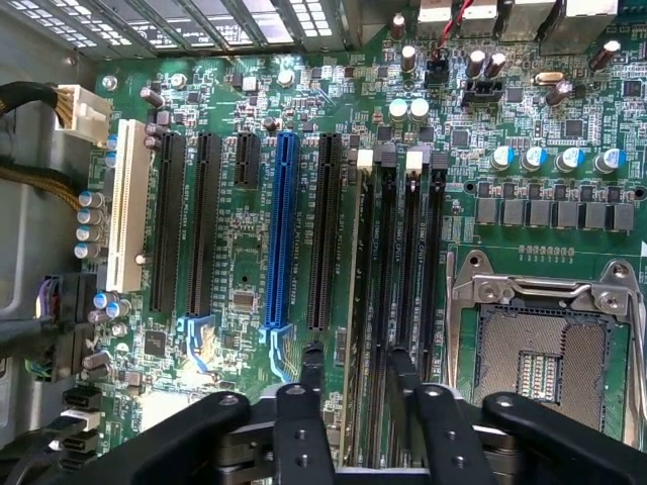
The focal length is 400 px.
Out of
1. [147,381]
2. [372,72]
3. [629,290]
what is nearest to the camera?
[629,290]

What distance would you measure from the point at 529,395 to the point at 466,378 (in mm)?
26

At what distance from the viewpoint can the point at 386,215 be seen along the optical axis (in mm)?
178

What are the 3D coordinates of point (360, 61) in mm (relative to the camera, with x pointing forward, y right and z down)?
(187, 18, -88)

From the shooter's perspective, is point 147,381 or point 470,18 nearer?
point 470,18

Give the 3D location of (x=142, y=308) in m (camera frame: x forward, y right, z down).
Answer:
(0.209, -0.095, 0.033)

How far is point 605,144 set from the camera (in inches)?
6.47

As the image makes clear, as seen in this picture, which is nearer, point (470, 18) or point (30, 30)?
point (470, 18)

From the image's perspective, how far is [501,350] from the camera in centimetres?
16.8

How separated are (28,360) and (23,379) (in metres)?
0.046

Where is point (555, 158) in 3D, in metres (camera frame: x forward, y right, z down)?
(0.167, 0.099, -0.038)

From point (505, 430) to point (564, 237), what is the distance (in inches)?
4.21

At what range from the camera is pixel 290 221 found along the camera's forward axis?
0.610ft

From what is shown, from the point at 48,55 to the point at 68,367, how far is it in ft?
0.517

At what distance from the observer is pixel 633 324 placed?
158mm

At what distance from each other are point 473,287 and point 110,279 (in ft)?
0.562

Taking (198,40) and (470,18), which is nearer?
(470,18)

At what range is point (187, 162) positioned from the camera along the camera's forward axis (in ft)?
0.668

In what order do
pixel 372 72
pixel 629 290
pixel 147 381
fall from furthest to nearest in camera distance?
pixel 147 381 → pixel 372 72 → pixel 629 290

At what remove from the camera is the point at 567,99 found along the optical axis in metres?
0.168

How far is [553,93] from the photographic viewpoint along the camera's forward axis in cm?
16.2

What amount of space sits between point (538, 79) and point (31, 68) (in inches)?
9.23

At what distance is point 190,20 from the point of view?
176mm
